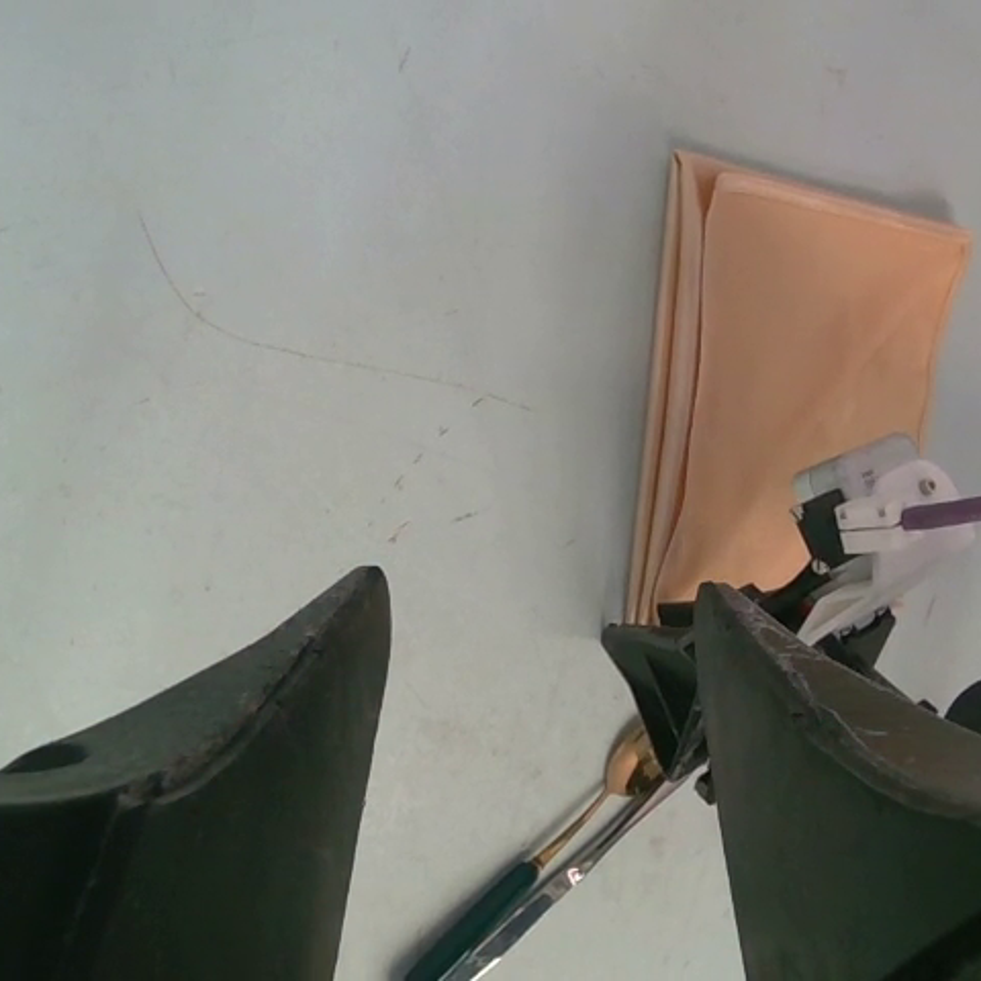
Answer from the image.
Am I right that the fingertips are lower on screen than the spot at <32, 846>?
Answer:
no
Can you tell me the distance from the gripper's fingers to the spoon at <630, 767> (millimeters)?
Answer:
323 millimeters
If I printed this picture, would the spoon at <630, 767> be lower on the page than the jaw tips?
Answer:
yes
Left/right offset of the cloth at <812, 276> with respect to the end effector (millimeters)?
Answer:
right: 142 millimeters
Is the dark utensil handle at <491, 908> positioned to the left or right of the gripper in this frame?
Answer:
left
